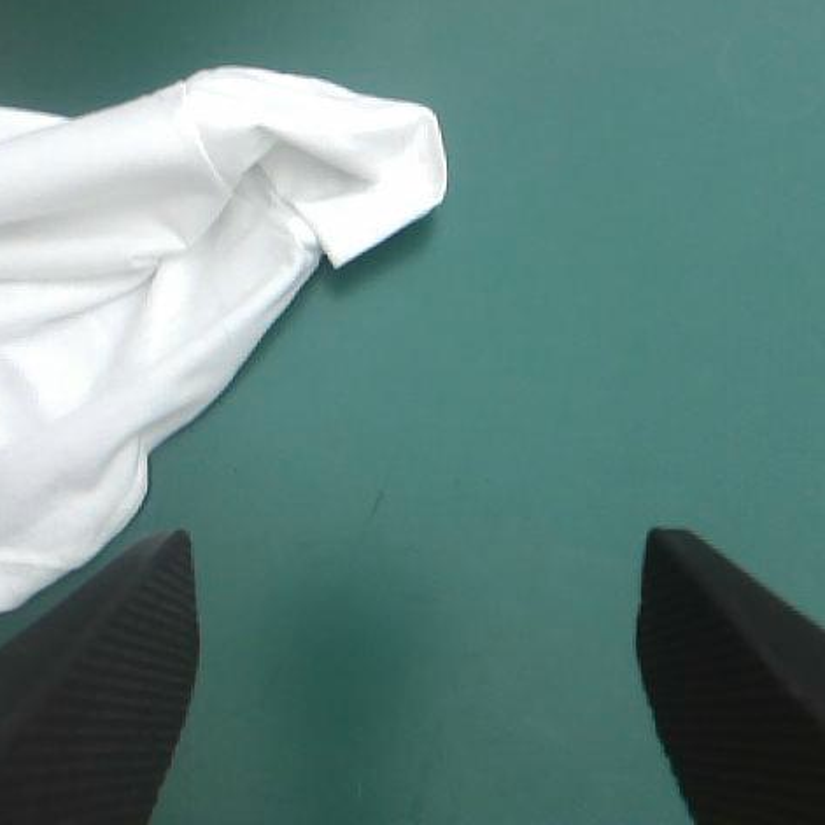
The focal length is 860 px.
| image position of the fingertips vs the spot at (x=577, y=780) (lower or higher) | higher |
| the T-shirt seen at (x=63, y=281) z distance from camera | 40.7 centimetres |
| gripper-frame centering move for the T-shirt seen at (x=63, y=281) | 16.1 centimetres left, 3.4 centimetres down |
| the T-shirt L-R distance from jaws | 16.1 centimetres left |
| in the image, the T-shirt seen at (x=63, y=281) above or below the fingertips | above |
